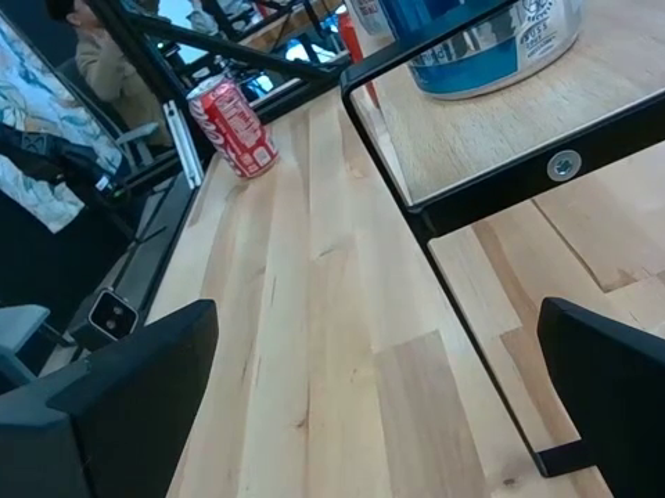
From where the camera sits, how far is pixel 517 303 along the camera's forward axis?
258mm

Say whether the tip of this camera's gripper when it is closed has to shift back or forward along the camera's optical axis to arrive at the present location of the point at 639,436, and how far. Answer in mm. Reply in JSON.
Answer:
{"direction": "back", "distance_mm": 35}

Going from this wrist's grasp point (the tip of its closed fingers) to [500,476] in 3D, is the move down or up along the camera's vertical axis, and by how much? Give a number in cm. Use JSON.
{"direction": "down", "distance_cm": 8.3}

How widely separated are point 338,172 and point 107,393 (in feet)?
1.453

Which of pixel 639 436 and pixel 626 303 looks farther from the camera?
pixel 626 303

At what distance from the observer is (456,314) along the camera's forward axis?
26.6 cm

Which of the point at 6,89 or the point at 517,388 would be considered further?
the point at 6,89

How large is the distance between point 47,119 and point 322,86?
3055 millimetres

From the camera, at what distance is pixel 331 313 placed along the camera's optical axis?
1.095 ft

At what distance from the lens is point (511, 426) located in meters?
0.212

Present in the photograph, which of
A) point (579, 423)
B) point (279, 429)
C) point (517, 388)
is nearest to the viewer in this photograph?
point (579, 423)

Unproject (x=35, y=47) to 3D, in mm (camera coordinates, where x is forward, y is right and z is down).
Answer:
(3231, -2108, -1432)

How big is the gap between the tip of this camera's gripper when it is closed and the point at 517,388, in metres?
0.149

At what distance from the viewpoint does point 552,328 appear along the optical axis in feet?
0.324

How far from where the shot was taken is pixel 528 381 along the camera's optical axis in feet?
0.730

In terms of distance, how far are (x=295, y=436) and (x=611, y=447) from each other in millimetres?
217

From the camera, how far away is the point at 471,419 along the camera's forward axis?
0.734 ft

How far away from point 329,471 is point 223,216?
15.20 inches

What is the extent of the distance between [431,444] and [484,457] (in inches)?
1.08

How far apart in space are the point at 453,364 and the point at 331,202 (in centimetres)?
24.0

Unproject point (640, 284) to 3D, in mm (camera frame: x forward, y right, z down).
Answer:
(228, 161, 18)

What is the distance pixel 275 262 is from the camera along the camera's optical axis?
0.426m

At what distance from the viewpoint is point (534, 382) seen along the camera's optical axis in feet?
0.725

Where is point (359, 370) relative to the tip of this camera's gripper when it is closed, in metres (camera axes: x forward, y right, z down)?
(0.174, 0.003, 0.057)

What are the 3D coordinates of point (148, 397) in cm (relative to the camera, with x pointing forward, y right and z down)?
(7.7, -3.1, 2.5)

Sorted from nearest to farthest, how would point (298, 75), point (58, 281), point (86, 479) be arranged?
point (86, 479)
point (298, 75)
point (58, 281)
